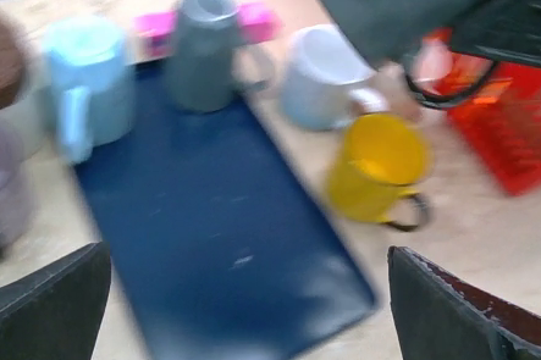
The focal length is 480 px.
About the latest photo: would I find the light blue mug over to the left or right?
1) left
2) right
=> 1)
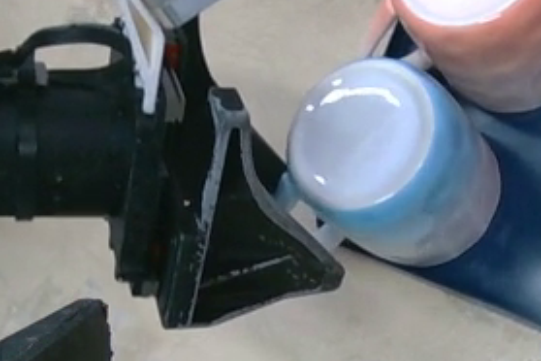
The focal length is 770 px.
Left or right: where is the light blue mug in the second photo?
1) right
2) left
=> 1)
